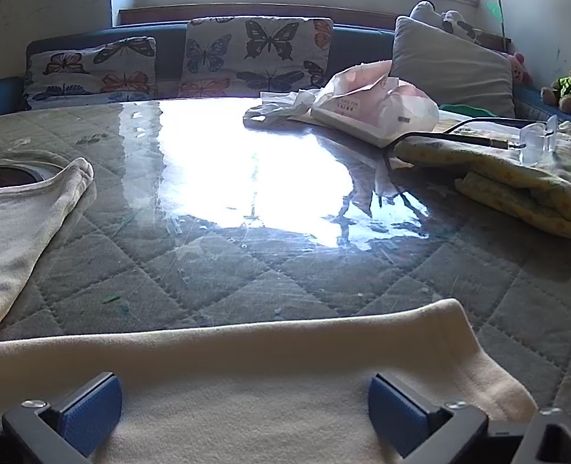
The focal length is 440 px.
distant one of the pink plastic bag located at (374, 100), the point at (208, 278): the pink plastic bag located at (374, 100)
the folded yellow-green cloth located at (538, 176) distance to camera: 290 mm
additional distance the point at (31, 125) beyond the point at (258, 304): 286 mm
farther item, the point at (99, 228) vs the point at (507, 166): the point at (507, 166)
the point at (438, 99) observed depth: 1720 mm
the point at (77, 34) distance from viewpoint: 1683 mm
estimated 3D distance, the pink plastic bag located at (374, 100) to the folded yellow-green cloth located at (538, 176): 182 mm
